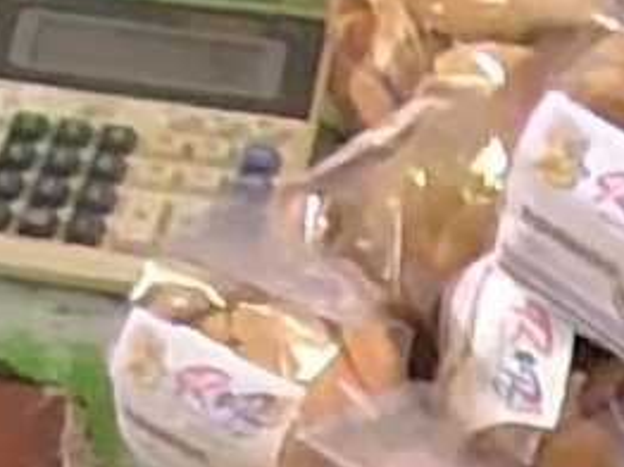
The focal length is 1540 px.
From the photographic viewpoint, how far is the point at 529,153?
46.1 cm

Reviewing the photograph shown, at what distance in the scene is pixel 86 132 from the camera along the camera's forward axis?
664mm

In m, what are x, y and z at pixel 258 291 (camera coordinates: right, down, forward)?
(-0.018, 0.020, 0.516)

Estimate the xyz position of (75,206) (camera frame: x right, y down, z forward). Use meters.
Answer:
(-0.098, -0.011, 0.634)

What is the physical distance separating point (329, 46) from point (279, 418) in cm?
24.8

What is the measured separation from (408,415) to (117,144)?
9.00 inches

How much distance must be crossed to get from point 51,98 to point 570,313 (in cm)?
29.4

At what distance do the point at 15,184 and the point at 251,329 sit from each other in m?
0.175

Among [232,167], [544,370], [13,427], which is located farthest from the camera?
[232,167]

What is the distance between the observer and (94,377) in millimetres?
590

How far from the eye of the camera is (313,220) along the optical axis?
1.896ft

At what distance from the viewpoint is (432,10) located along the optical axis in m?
0.634

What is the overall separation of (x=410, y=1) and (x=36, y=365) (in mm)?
212

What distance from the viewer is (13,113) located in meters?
0.674

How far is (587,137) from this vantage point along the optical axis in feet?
1.488

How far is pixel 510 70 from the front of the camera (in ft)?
2.032

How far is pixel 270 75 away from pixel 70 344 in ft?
0.536

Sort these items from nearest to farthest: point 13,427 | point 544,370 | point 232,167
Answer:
point 544,370
point 13,427
point 232,167

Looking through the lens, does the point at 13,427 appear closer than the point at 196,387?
No

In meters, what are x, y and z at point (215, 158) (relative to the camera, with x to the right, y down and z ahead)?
(-0.041, -0.032, 0.660)

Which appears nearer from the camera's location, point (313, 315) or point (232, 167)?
point (313, 315)

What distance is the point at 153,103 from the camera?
0.683m

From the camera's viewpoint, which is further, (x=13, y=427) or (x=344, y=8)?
(x=344, y=8)
